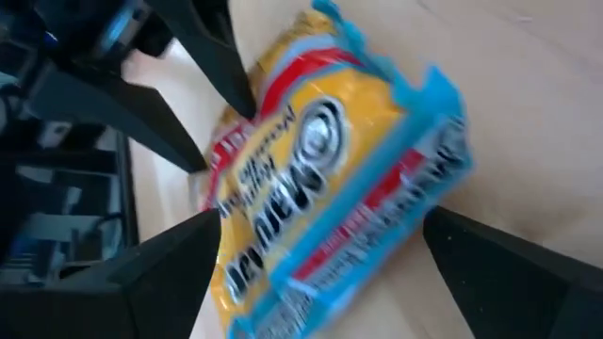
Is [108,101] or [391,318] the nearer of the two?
[391,318]

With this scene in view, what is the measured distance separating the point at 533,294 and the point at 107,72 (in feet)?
0.61

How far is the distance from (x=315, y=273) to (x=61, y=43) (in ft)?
0.49

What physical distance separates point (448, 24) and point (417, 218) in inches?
3.03

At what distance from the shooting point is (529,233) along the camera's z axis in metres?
0.09

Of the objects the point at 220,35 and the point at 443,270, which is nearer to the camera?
the point at 443,270

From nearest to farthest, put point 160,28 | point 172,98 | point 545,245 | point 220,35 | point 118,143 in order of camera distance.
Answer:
point 545,245 < point 220,35 < point 160,28 < point 172,98 < point 118,143

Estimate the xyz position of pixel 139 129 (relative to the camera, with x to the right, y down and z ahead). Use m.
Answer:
(-0.076, -0.019, 0.146)

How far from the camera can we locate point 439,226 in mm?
96

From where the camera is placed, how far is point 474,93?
105mm

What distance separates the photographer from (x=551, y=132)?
0.289 feet

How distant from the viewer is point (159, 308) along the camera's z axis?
0.180 feet

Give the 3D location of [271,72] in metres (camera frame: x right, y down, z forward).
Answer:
(-0.012, -0.042, 0.130)

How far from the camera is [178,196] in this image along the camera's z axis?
23.3cm

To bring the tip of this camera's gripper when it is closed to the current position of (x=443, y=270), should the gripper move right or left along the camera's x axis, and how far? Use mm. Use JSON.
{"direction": "right", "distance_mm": 34}

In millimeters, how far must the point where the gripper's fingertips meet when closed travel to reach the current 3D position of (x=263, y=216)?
25

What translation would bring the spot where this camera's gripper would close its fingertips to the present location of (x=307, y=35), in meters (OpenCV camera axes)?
(-0.008, -0.072, 0.013)

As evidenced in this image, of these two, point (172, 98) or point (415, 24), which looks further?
point (172, 98)

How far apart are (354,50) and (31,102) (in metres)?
0.14

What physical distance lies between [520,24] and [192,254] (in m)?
0.12

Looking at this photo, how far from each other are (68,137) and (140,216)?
11.1cm

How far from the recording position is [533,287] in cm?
6.3

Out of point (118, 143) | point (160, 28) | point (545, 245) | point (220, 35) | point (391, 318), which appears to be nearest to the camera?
point (545, 245)

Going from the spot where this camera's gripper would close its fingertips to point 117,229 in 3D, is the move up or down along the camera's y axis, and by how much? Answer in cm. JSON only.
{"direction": "down", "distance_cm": 3.6}

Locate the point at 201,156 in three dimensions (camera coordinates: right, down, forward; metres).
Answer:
(-0.048, -0.007, 0.151)

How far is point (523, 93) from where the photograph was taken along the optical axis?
0.10 m

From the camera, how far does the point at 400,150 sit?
0.08 m
